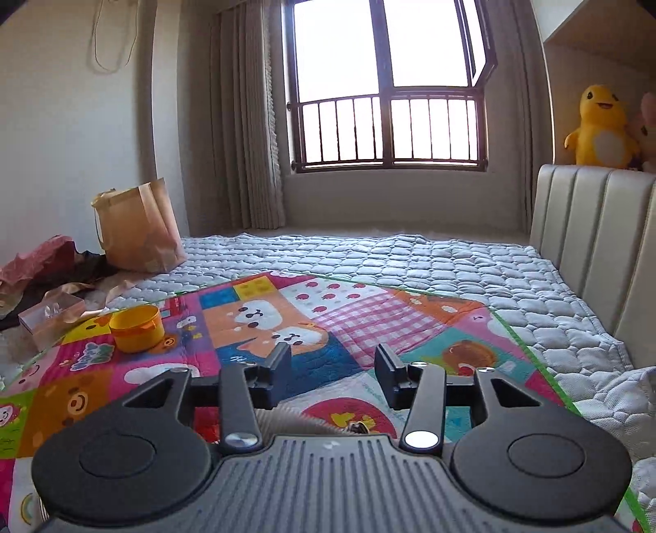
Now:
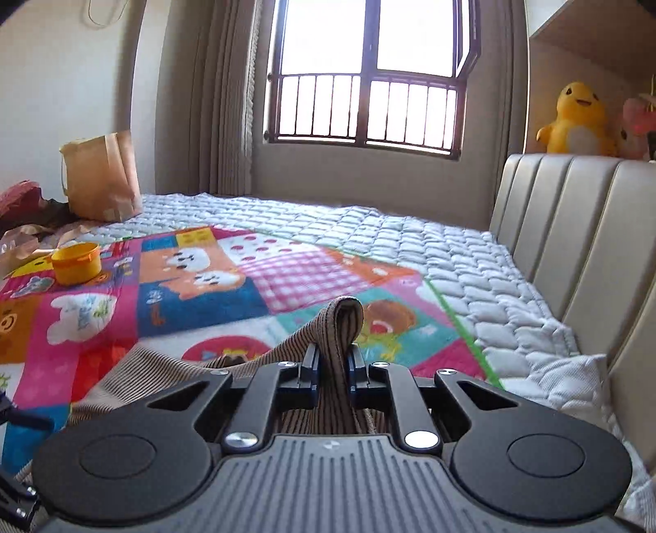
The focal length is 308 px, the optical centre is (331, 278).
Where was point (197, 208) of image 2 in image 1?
[243, 251]
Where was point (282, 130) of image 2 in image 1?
[308, 159]
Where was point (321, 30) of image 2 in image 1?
[332, 53]
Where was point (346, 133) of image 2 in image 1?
[373, 155]
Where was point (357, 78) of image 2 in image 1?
[376, 99]
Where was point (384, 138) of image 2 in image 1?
[412, 157]
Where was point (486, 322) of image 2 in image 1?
[552, 348]
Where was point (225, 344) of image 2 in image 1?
[330, 408]
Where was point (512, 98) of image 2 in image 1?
[530, 101]
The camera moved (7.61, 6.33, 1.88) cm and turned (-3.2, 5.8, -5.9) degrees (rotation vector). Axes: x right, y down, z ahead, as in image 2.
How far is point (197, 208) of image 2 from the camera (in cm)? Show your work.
Same point in image 1: (243, 251)
Lens distortion: too large to triangulate
Depth by eye ≈ 105.9 cm
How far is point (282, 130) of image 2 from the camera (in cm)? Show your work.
Same point in image 1: (308, 159)
Lens distortion: too large to triangulate
Depth by eye ≈ 203.8 cm
